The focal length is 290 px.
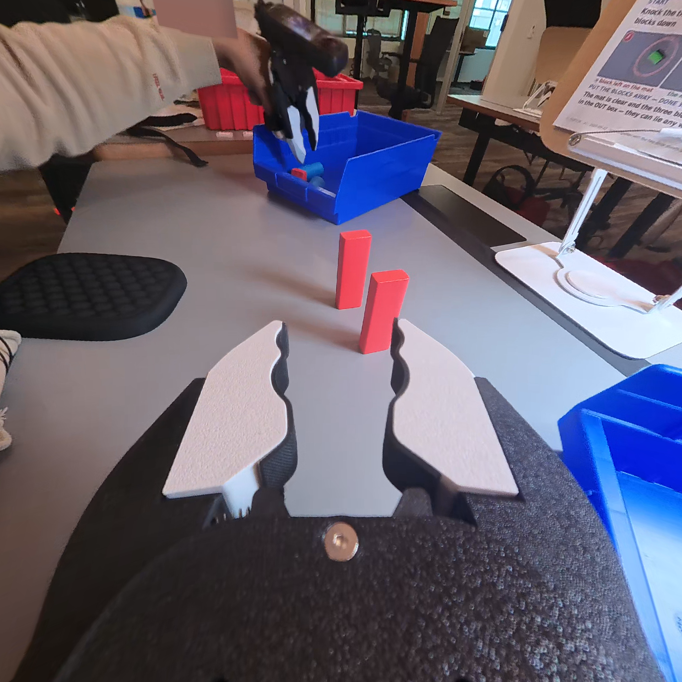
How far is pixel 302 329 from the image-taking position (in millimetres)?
314

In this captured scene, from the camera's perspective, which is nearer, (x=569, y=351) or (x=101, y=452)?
(x=101, y=452)

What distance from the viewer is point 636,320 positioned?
1.179ft

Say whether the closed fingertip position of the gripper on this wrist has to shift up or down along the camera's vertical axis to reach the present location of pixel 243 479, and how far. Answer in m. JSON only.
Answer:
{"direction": "down", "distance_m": 0.039}

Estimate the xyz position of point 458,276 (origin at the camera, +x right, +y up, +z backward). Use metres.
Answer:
(0.165, 0.091, -0.404)

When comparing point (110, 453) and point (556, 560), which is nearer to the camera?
point (556, 560)

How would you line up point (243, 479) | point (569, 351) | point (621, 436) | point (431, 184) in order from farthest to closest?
point (431, 184) → point (569, 351) → point (621, 436) → point (243, 479)

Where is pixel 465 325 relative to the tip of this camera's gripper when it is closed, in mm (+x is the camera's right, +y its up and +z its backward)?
(147, 10, -193)

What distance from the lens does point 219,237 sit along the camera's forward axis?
1.412 feet

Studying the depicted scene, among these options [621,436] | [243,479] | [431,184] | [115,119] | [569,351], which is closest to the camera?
[243,479]

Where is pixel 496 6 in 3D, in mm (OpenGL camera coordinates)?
(2402, 5182, -4434)

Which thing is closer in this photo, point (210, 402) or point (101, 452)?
point (210, 402)

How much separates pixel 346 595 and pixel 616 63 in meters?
0.507

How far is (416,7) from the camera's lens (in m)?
2.397

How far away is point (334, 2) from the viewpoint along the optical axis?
474.1 cm

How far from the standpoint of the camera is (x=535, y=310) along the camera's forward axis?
1.203 ft

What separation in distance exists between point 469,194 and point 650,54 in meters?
0.343

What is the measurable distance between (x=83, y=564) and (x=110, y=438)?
22.0cm

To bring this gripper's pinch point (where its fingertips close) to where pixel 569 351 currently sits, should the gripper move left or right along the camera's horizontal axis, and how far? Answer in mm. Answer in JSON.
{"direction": "right", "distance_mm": 257}

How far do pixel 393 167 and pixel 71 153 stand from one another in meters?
0.461

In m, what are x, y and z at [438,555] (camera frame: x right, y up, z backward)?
(0.016, -0.036, -0.048)

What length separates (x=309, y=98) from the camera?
0.468 meters

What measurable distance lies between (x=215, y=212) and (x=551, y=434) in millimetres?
547

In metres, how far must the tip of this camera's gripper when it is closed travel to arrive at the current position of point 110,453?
0.208

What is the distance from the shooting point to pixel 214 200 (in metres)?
0.511

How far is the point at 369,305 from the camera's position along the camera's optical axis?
255 millimetres

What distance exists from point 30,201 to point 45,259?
2.533m
